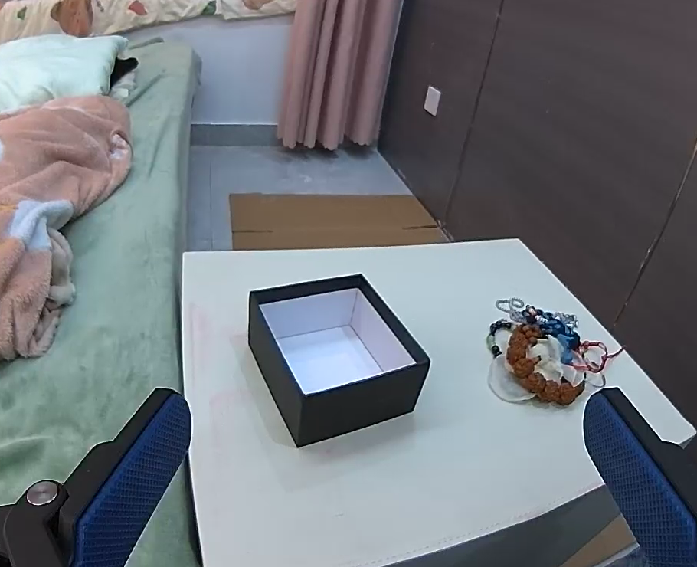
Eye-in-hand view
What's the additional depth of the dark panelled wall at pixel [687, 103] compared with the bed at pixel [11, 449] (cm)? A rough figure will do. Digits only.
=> 36
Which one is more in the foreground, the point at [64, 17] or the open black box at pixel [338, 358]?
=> open black box at pixel [338, 358]
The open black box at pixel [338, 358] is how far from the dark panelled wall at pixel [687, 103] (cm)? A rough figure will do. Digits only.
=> 74
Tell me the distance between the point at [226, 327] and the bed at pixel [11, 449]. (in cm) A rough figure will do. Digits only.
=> 22
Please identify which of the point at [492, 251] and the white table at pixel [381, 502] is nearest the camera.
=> white table at pixel [381, 502]
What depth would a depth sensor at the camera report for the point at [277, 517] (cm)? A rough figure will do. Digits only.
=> 28
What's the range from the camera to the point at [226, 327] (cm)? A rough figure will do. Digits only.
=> 41
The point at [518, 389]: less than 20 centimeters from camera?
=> Nope
